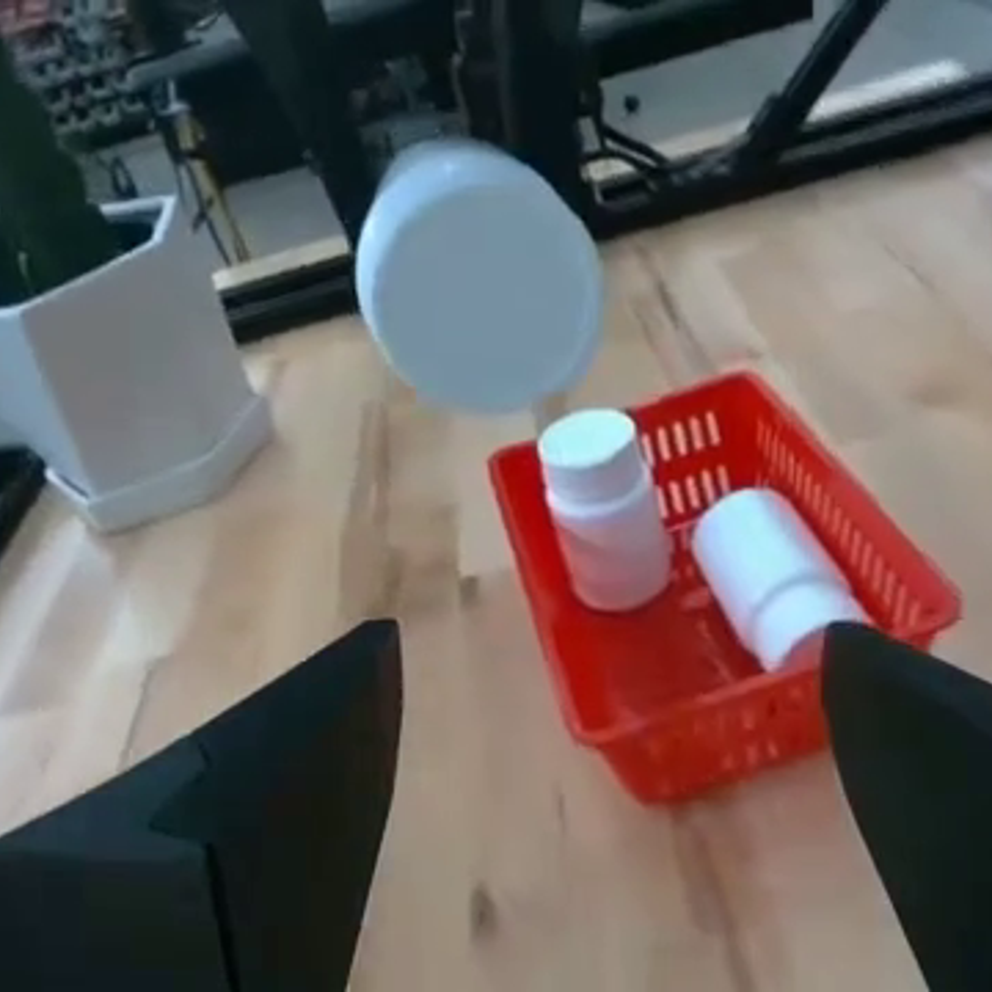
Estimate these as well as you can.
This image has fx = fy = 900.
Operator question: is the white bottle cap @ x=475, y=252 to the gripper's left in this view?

Yes

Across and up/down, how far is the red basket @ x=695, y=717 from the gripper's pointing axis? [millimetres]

34 mm to the right / 86 mm down

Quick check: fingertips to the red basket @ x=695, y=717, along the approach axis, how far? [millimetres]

~117 mm

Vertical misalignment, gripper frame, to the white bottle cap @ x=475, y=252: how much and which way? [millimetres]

45 mm up

